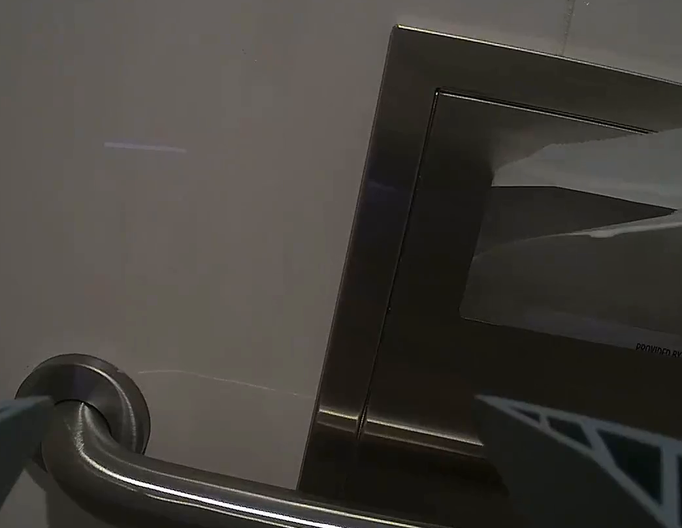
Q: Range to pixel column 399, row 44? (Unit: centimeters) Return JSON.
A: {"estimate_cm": 29.9}
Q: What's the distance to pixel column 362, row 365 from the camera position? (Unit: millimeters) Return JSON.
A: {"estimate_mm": 341}
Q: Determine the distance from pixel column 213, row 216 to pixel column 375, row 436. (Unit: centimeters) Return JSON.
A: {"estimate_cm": 14.8}
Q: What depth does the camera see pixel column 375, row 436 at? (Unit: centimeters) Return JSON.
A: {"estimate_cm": 35.2}
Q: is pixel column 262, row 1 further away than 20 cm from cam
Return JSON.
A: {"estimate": true}
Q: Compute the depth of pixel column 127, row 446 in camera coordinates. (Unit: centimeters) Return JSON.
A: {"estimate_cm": 34.7}
